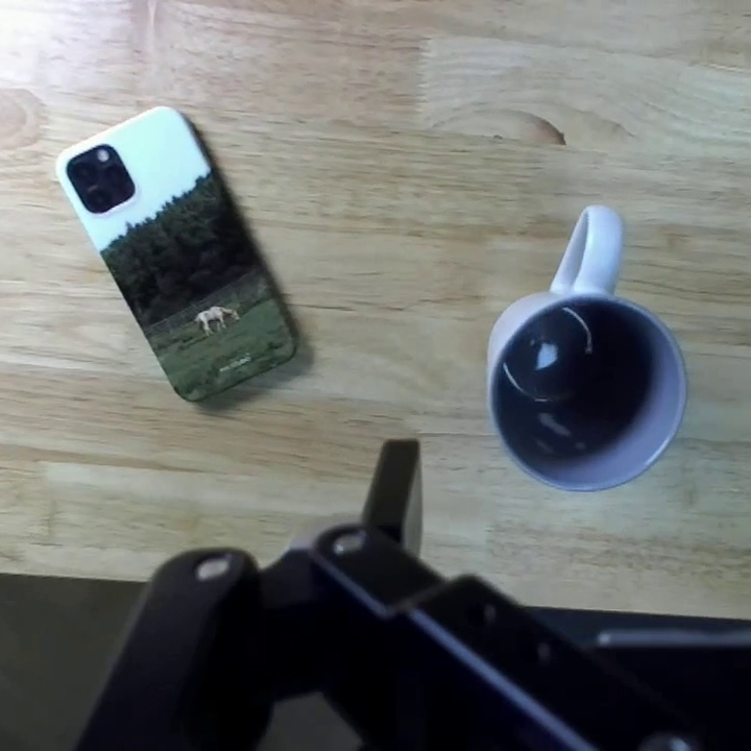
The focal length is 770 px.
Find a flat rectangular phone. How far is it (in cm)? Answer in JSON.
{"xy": [180, 256], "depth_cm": 41.4}
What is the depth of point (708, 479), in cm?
46.6
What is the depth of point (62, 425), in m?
0.437
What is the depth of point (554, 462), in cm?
34.6
